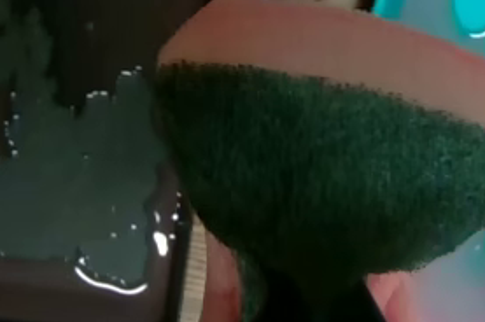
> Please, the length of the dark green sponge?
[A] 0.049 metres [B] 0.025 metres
[A] 0.049 metres
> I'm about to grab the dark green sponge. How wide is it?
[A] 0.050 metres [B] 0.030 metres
[B] 0.030 metres
